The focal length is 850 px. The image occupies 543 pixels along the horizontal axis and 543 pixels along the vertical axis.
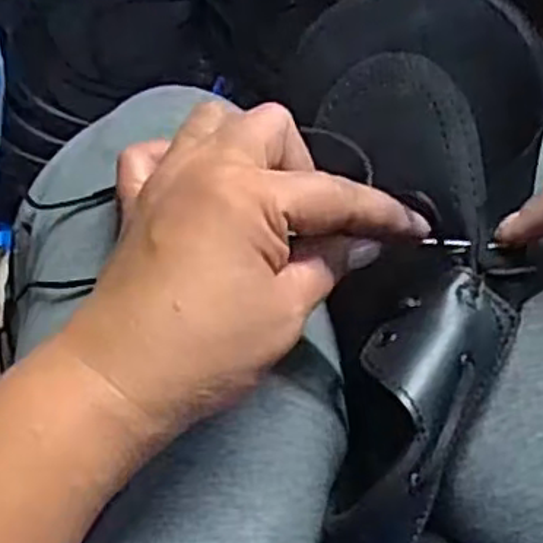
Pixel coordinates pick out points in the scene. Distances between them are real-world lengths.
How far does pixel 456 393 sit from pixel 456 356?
0.013m

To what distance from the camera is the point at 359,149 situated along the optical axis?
13.41 inches

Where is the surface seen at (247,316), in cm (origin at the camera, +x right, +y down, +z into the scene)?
(-0.7, 1.4, 26.3)

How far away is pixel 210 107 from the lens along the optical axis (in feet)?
1.014

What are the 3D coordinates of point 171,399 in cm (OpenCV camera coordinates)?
(-3.0, 3.8, 25.2)

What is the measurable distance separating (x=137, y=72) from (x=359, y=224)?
21.88 inches

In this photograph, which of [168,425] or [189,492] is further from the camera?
[189,492]

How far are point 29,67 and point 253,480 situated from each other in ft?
1.898

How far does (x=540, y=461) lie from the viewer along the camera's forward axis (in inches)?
11.97

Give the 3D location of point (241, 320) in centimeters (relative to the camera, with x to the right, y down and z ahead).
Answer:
(-0.9, 1.5, 26.2)

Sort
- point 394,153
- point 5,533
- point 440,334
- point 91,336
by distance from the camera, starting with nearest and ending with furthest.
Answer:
1. point 5,533
2. point 91,336
3. point 440,334
4. point 394,153

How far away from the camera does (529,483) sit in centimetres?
30.5

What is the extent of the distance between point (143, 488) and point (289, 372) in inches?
2.78

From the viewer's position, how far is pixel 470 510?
31.9 centimetres

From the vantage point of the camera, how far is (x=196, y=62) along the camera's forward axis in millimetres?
792

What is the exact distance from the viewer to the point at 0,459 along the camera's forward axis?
0.238 m

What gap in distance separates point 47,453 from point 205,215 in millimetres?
84

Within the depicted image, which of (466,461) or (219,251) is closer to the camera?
(219,251)

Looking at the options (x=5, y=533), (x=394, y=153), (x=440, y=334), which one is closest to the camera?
(x=5, y=533)

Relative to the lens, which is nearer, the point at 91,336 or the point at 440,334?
the point at 91,336

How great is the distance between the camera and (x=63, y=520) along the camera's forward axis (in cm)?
24.4

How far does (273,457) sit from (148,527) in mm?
52

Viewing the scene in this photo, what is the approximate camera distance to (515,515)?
0.307 m
